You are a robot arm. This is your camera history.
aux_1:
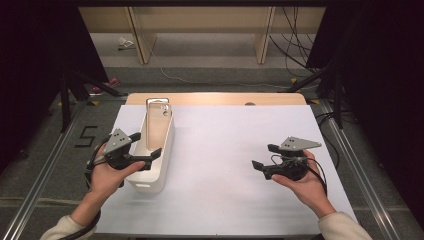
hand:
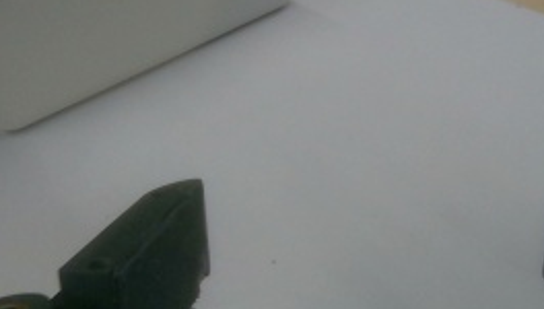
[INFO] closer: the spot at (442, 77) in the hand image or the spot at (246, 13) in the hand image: spot at (442, 77) in the hand image
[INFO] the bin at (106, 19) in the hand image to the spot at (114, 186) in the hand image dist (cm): 12
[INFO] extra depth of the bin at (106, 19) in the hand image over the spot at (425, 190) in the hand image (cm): 9
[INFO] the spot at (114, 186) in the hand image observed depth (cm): 29
